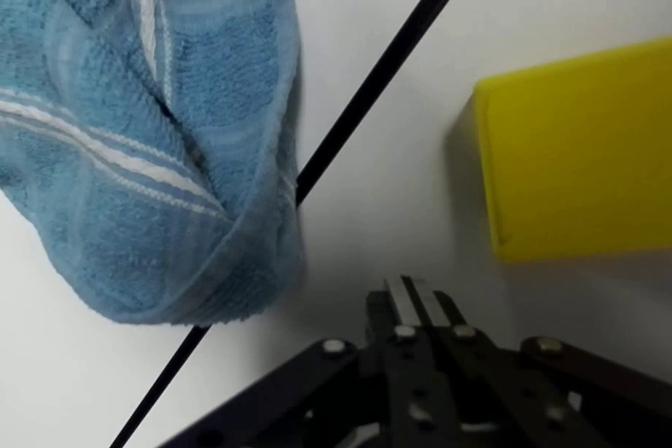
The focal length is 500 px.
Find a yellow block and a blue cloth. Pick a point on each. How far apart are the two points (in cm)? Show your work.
Yellow block: at (591, 123), depth: about 12.9 cm
Blue cloth: at (98, 94), depth: about 15.4 cm
Gap across the image: about 13.9 cm
Depth gap = 15.4 - 12.9 = 2.5 cm
Distance = sqrt(gap across the image^2 + depth gap^2) = sqrt(13.9^2 + 2.5^2) = 14.1 cm
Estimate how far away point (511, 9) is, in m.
0.164
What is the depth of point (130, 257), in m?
0.165
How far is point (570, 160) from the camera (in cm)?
13.3
